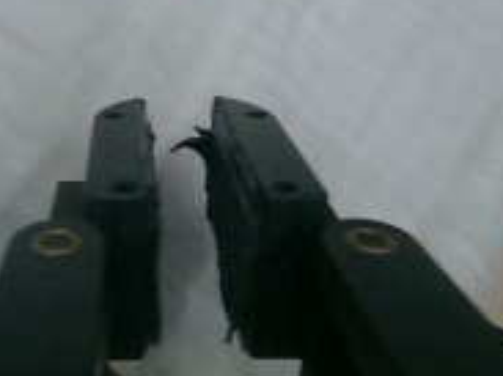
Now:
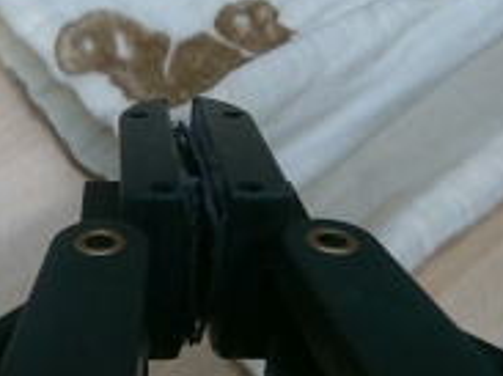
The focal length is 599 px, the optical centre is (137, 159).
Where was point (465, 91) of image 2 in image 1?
out of view
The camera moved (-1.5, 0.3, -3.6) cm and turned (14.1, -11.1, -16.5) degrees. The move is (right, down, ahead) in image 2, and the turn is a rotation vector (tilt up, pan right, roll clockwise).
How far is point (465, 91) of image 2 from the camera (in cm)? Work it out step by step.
Same point in image 1: out of view, so can't triangulate
Depth by eye ≈ 17.9 cm
